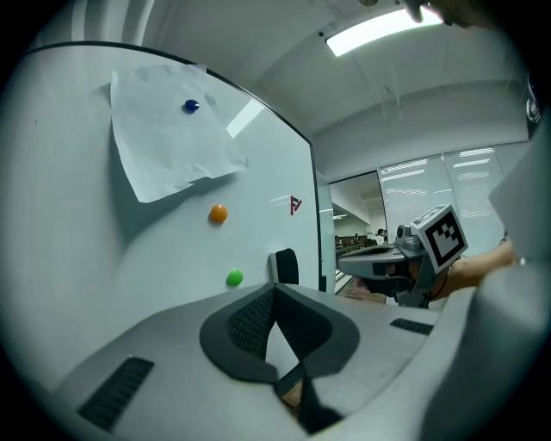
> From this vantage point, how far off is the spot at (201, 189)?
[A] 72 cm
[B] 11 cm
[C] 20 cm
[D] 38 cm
C
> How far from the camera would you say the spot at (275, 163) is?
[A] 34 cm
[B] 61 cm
A
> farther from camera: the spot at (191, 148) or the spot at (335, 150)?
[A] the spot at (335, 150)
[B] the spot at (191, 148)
A
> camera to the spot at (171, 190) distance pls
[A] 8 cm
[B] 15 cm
B
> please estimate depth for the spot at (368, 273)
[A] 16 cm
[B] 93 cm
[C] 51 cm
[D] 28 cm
A
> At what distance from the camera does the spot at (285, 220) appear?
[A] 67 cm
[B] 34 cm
B
